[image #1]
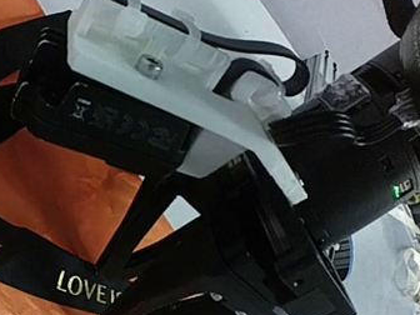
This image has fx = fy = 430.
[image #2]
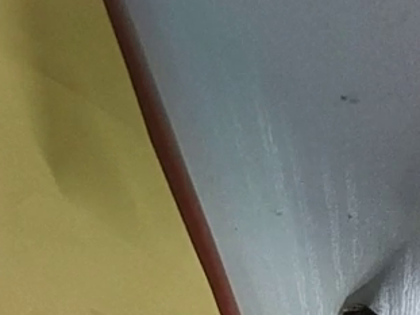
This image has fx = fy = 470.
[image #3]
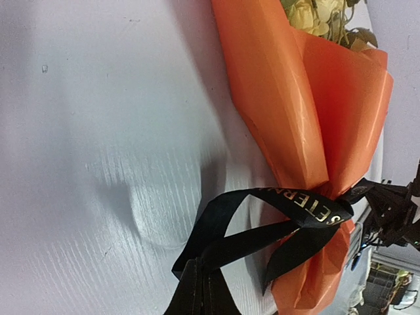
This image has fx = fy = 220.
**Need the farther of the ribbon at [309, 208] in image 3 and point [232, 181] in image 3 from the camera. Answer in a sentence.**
I'd go with point [232, 181] in image 3.

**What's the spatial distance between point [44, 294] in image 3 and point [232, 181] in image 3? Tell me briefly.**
Looks like 0.168 meters.

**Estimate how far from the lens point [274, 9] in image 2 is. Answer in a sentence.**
That's 0.065 meters.

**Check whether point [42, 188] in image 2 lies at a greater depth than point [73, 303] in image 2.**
No

